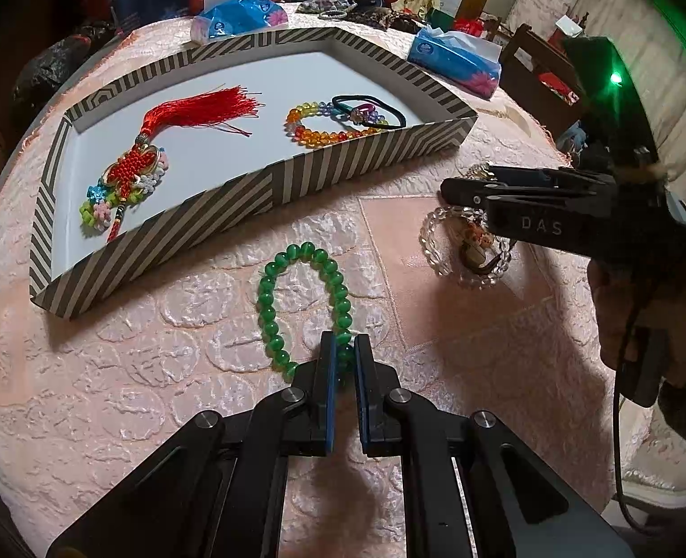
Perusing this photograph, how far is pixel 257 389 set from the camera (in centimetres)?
11.3

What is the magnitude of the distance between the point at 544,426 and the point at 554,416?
12 mm

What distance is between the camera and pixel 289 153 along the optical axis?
17.1cm

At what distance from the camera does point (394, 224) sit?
16.3 cm

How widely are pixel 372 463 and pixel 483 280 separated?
0.124 metres

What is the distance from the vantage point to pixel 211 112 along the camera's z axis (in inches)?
7.03

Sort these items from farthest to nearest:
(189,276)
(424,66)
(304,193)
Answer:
1. (424,66)
2. (304,193)
3. (189,276)

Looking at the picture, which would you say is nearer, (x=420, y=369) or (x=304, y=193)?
(x=420, y=369)

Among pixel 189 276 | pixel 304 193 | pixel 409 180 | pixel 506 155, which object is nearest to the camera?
pixel 189 276

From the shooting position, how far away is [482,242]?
0.547 feet

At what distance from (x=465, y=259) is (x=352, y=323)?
82 mm

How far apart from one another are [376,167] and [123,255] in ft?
0.523

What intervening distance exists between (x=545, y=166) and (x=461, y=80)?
16.9 centimetres

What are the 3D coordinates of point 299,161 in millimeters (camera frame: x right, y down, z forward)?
(-21, -57, 126)

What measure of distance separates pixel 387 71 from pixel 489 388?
299 millimetres

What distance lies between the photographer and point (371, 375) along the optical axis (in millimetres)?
92

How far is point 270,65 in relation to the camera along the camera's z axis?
225 mm

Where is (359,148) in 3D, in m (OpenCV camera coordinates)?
(0.009, -0.074, 0.144)

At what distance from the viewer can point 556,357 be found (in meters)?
0.145

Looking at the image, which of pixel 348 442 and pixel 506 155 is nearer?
pixel 348 442

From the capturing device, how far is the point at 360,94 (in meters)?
0.220

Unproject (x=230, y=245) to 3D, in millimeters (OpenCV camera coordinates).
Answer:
(-60, -18, 139)

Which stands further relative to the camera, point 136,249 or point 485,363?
point 485,363
